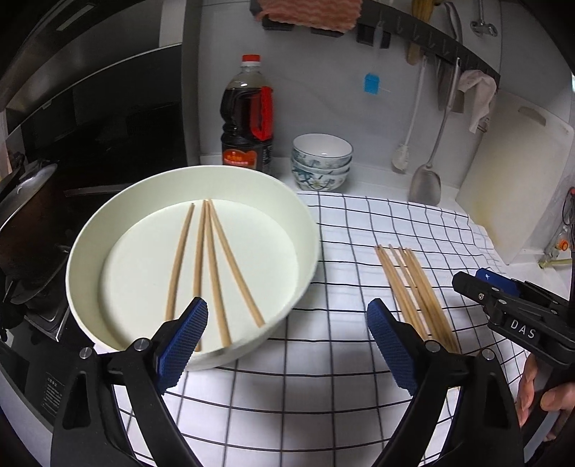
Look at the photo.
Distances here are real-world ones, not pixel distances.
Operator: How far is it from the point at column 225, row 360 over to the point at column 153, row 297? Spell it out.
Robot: twelve centimetres
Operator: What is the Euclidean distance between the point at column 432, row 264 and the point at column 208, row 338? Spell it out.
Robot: thirty-five centimetres
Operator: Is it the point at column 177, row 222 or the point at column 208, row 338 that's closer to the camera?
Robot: the point at column 208, row 338
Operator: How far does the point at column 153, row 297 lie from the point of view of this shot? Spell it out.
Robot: twenty centimetres
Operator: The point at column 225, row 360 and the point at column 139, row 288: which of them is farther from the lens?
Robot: the point at column 139, row 288
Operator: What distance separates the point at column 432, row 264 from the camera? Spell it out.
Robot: thirty-one centimetres
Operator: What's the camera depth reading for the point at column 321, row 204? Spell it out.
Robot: thirty-eight centimetres
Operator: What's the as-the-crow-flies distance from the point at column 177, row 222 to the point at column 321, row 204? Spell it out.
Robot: twenty-four centimetres
